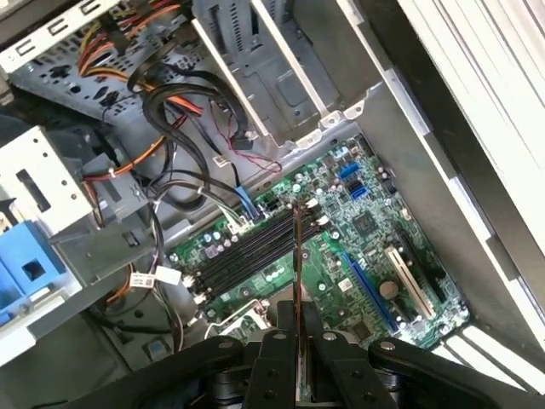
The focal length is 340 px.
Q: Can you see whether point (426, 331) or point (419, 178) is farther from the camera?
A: point (426, 331)
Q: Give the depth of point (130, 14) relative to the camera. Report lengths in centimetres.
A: 20.5cm
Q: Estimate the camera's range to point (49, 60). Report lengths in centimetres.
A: 21.9cm
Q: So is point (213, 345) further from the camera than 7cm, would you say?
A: yes
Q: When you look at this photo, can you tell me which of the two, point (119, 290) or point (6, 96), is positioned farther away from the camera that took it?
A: point (119, 290)
